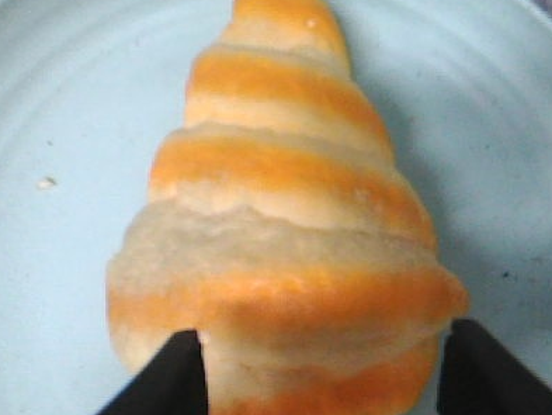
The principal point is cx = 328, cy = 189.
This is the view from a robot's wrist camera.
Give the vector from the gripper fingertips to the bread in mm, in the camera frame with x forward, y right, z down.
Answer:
(29, -11, -21)
